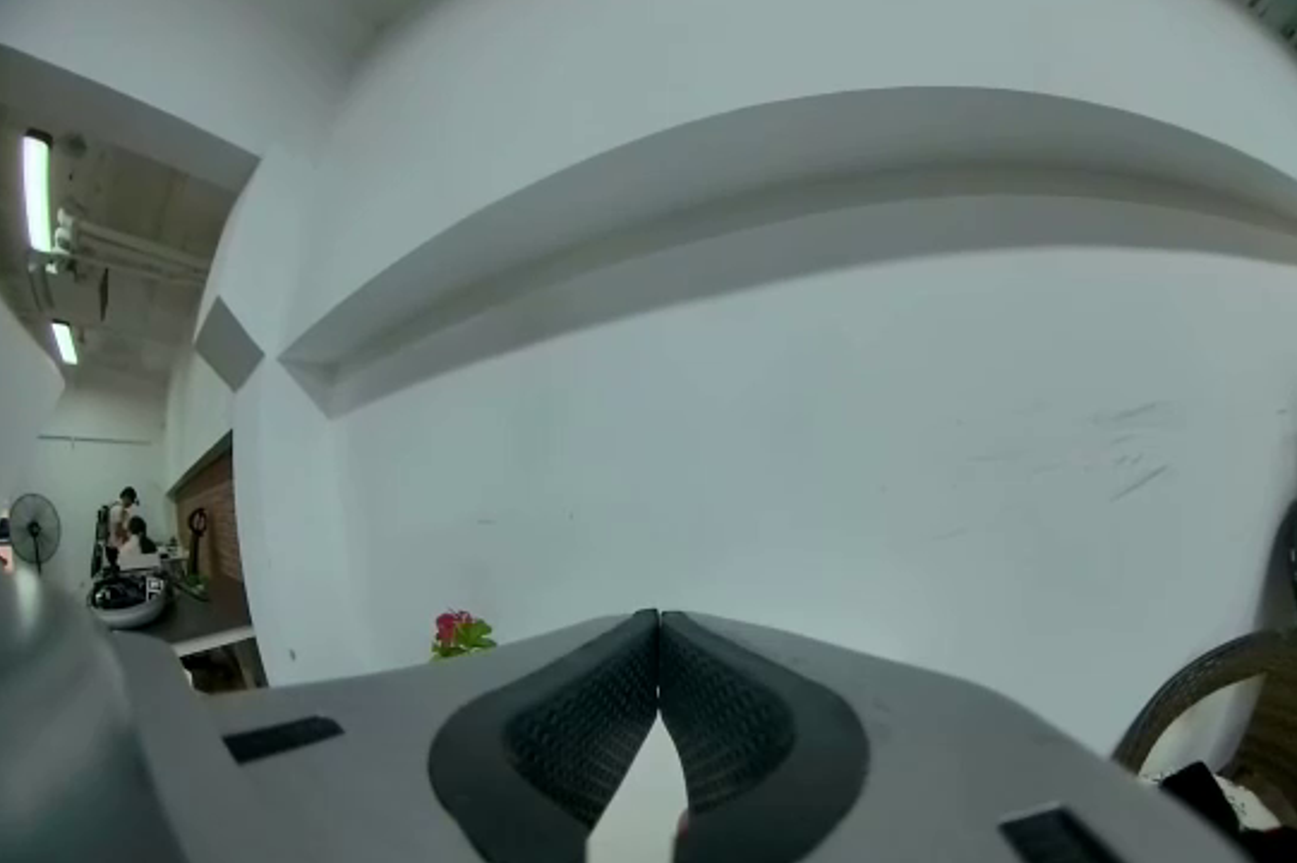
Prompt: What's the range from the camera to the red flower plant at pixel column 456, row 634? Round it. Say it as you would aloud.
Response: forty-eight centimetres

